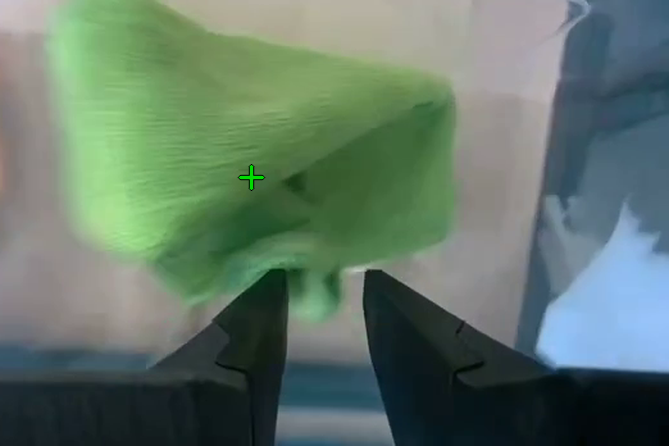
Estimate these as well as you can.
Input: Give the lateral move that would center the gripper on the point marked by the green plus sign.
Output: 0.9 inches to the left
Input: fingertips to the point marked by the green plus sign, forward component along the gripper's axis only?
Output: roughly 0.8 inches
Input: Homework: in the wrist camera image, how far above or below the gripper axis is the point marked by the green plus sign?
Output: 1.0 inches up
